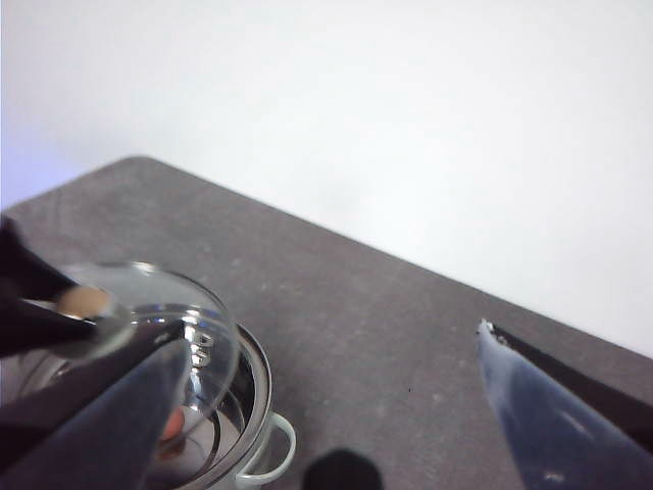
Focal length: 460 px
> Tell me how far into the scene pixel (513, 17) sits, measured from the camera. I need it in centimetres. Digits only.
62.1
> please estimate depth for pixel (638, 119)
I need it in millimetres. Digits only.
613
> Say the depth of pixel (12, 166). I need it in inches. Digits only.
47.5
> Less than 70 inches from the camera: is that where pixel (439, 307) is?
yes
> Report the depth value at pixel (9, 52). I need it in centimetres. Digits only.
108.7
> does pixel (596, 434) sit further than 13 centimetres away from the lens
no
